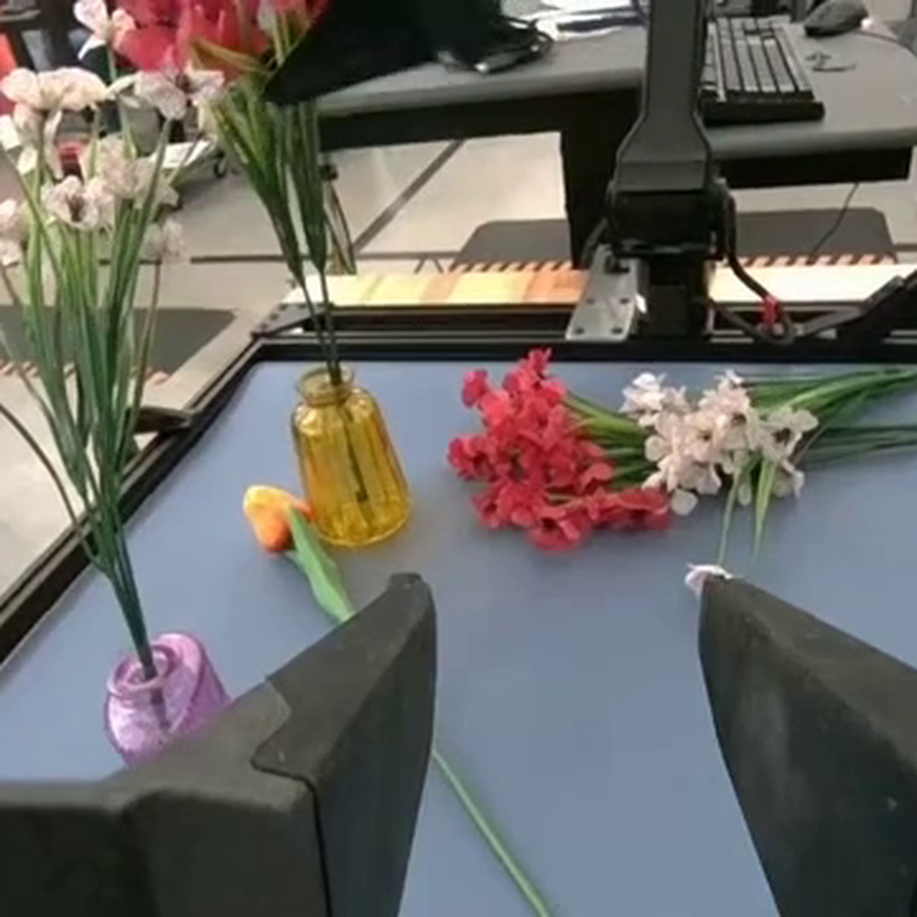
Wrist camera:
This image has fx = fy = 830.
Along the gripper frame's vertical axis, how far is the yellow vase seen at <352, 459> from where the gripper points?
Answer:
Down: 11.1 cm.
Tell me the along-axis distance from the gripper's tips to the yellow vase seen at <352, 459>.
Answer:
~37.3 cm.
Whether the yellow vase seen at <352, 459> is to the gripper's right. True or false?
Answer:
False.
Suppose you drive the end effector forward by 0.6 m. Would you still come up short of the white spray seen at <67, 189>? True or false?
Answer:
False.
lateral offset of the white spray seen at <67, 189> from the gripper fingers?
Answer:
Left: 19.0 cm.
